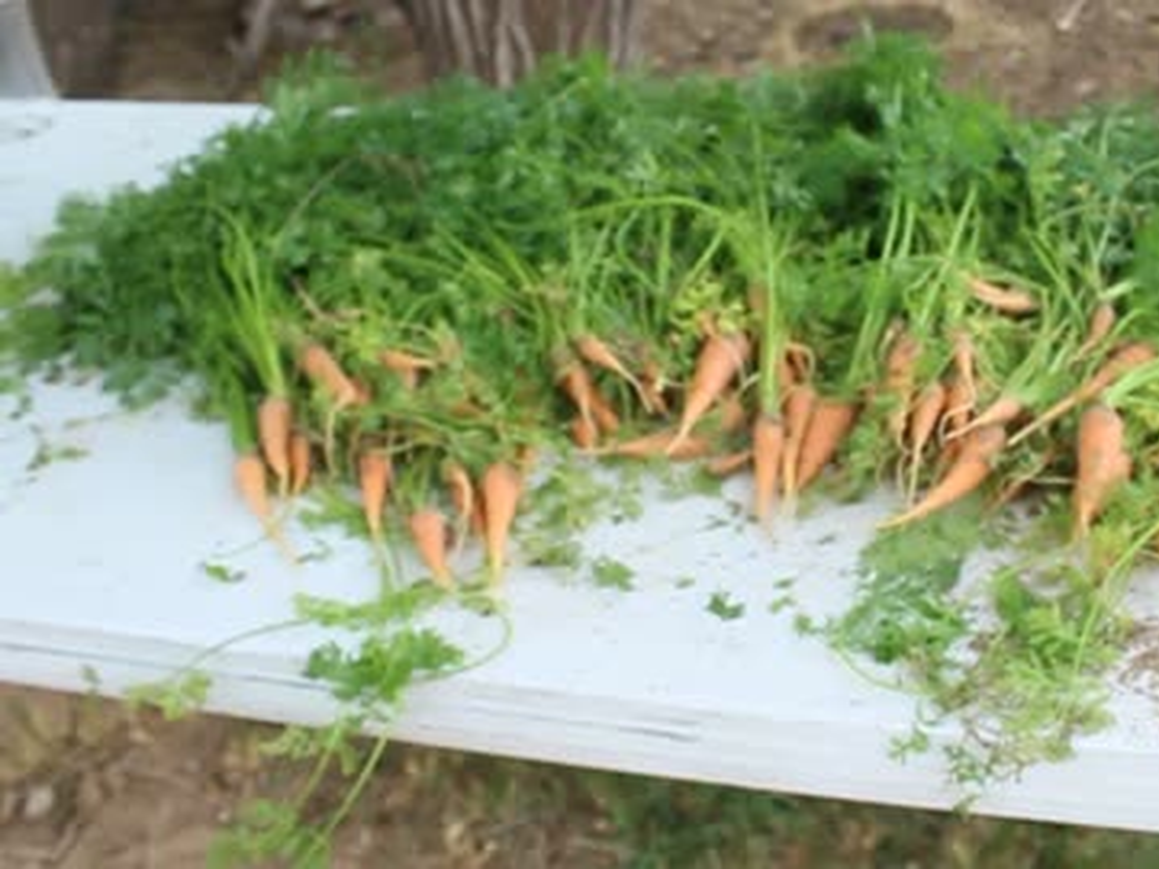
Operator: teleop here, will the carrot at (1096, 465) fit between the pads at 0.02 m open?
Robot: No.
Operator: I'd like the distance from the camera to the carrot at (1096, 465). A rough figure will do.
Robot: ~1.6 m.
